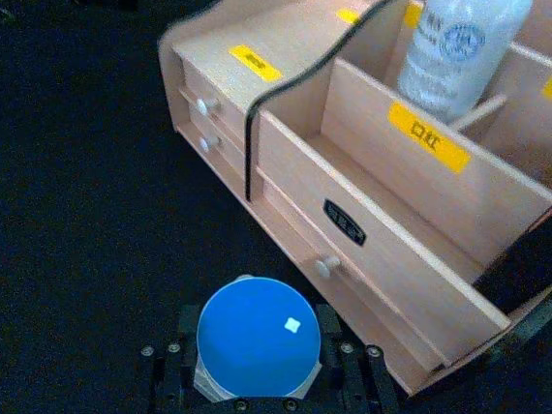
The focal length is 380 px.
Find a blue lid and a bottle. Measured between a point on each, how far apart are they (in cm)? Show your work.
Blue lid: at (245, 359), depth ~ 15.0 cm
Bottle: at (477, 6), depth ~ 16.4 cm
Gap in the image plane ~ 17.9 cm
Depth gap = 16.4 - 15.0 = 1.4 cm
Distance = sqrt(gap in the image plane**2 + depth gap**2) = sqrt(17.9**2 + 1.4**2) = 18.0 cm
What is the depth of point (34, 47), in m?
0.444
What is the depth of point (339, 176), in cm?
19.4
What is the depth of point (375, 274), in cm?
20.0
